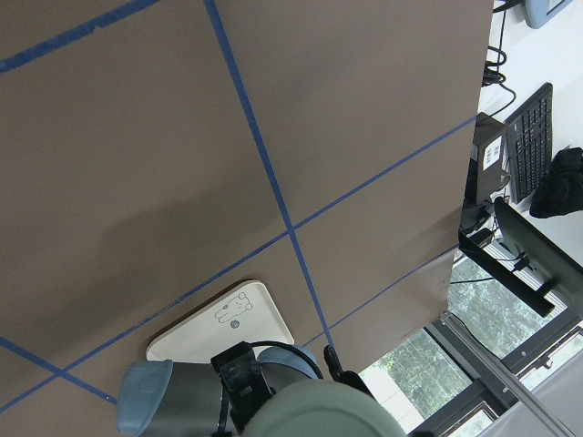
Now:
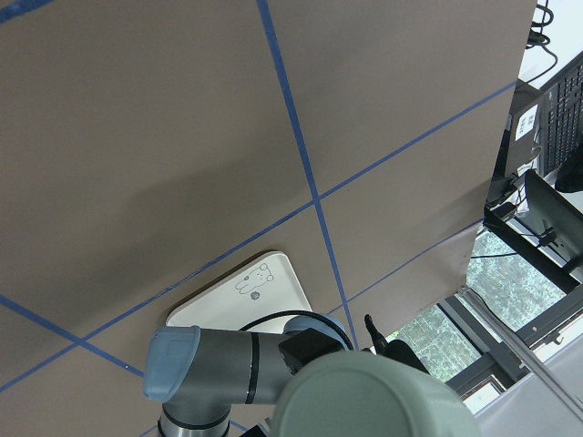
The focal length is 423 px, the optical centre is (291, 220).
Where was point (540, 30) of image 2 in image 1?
[496, 69]
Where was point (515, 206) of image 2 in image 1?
[491, 232]
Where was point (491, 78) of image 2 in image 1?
[451, 114]
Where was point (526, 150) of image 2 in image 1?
[496, 178]
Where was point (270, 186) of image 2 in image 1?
[244, 217]
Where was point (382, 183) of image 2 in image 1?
[354, 213]
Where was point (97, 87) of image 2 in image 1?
[75, 131]
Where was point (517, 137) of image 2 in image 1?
[485, 167]
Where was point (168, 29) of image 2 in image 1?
[141, 78]
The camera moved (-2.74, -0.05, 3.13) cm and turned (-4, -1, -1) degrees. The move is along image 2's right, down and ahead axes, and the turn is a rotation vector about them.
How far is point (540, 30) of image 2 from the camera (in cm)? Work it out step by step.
Same point in image 1: (496, 69)
Lens distortion: small
With the camera's turn undone = (496, 69) rotated by (4, 1, 1) degrees = (514, 37)
Disparity in x = 514 - 540 = -26 px
Pixels from centre = 514 - 291 = 223 px
Depth = (focal length * move right - pixels from centre * move ahead) / disparity = (423 * (-2.74) - 223 * 3.13) / (-26) = (-1159.02 - 697.99) / (-26) = -1857.01 / (-26) = 71.4 cm
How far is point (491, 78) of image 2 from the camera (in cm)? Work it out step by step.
Same point in image 1: (451, 114)
Lens distortion: small
With the camera's turn undone = (451, 114) rotated by (4, 1, 1) degrees = (465, 84)
Disparity in x = 465 - 491 = -26 px
Pixels from centre = 465 - 291 = 174 px
Depth = (focal length * move right - pixels from centre * move ahead) / disparity = (423 * (-2.74) - 174 * 3.13) / (-26) = (-1159.02 - 544.62) / (-26) = -1703.64 / (-26) = 65.5 cm
